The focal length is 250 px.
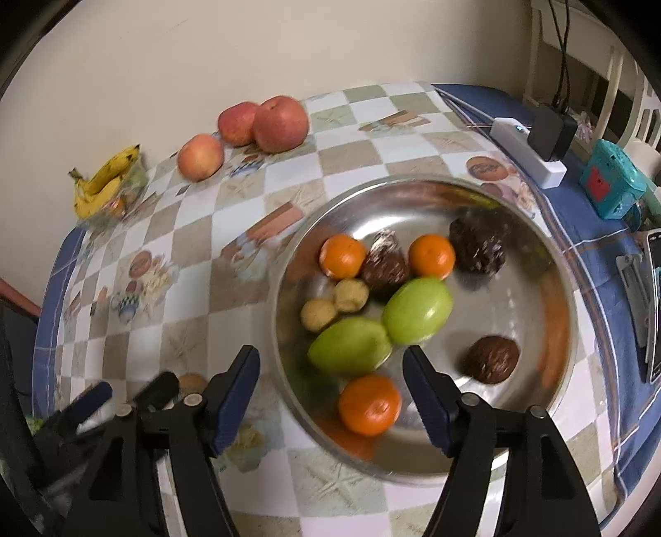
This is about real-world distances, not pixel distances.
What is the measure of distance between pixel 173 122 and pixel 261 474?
0.547 meters

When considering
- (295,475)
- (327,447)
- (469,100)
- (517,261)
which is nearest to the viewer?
(327,447)

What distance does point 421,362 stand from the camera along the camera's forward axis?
0.093 m

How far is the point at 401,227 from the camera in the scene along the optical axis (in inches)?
8.30

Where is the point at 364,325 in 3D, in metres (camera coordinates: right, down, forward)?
(0.021, 0.025, 0.153)

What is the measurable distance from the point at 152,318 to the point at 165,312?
0.87 inches

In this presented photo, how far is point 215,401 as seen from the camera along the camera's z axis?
0.237 ft

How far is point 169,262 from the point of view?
0.258 metres

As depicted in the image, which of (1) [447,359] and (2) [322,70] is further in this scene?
(2) [322,70]

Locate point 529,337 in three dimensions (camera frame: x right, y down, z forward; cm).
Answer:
(15.6, 4.1, 14.9)

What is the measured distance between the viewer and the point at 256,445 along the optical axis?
160 millimetres

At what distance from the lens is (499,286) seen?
0.570ft

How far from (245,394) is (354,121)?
0.358 m

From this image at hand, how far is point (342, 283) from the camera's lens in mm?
184

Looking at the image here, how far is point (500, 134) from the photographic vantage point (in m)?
0.233

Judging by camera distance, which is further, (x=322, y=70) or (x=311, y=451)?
(x=322, y=70)

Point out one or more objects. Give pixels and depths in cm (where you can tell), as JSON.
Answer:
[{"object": "teal box", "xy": [612, 186]}, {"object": "steel bowl", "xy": [413, 182], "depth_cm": 19.6}, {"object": "white power strip", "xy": [529, 153], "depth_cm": 19.9}, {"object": "phone", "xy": [653, 306]}]

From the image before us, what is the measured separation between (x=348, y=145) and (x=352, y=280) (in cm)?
18.5
